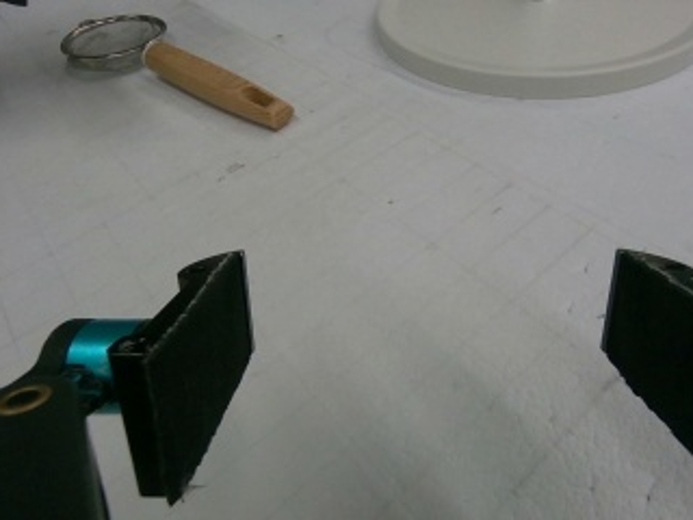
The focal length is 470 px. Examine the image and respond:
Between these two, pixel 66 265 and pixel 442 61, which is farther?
pixel 442 61

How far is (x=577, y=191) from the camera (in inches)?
7.44

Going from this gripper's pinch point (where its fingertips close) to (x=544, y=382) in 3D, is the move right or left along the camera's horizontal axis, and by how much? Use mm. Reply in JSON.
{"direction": "right", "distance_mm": 44}

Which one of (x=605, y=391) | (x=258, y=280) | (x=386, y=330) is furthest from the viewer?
(x=258, y=280)

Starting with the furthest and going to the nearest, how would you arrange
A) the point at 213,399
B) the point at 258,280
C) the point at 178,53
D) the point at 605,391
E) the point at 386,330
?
the point at 178,53 > the point at 258,280 > the point at 386,330 > the point at 605,391 > the point at 213,399

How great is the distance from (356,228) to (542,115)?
114 mm

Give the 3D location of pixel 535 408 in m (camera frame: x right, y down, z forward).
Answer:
(0.056, 0.043, 0.134)

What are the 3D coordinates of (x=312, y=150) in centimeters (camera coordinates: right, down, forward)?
(-1.6, -5.4, 23.5)

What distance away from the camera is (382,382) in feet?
0.486

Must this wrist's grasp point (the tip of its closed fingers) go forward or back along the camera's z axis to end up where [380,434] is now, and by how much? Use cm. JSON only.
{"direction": "forward", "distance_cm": 2.6}

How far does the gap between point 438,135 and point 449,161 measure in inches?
0.85

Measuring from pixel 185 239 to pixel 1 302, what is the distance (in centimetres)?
7.6

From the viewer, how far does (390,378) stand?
5.84 inches

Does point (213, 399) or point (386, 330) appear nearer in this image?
point (213, 399)

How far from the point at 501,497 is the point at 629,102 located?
20.0 centimetres

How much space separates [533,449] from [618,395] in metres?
0.031

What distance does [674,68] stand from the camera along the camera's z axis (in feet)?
0.757

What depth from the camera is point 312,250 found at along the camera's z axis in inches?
7.51

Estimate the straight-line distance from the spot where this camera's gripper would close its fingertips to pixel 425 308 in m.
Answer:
0.054

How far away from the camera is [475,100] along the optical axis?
0.244 metres

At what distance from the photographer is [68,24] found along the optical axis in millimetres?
407

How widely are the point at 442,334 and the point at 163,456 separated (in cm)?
10.5

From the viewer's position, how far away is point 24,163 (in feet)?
0.882

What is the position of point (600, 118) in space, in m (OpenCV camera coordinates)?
(0.123, -0.069, 0.219)

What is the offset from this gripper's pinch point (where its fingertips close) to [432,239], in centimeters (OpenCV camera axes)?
(1.7, -1.5, 7.3)

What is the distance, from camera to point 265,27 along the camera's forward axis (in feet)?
1.135

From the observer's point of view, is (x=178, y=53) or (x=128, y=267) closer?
(x=128, y=267)
